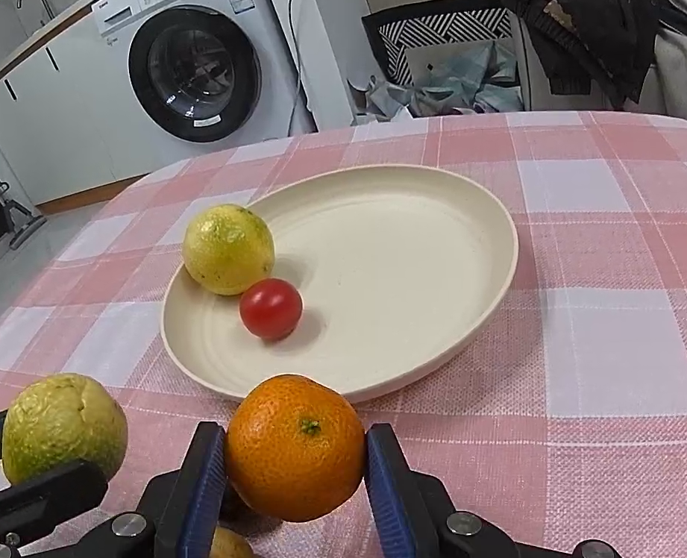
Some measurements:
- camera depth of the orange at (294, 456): 10 cm.
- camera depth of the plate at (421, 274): 25 cm.
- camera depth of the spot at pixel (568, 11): 70 cm.
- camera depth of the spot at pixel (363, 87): 139 cm.
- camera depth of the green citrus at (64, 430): 12 cm.
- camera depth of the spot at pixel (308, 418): 11 cm.
